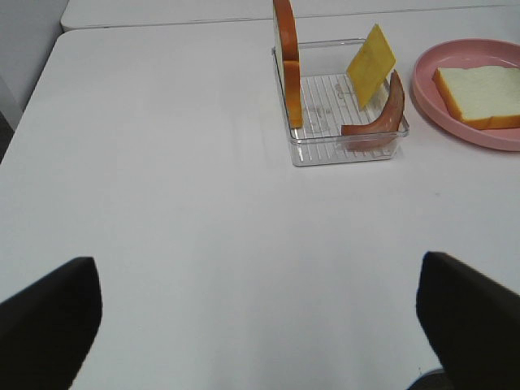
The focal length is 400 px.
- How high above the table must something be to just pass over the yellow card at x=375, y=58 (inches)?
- It reaches 3.0 in.
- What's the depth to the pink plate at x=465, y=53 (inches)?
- Approximately 23.4 in.
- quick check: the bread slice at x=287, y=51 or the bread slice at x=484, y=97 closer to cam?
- Going with the bread slice at x=287, y=51.
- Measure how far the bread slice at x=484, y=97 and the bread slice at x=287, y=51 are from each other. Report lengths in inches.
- Straight line: 10.5 in.
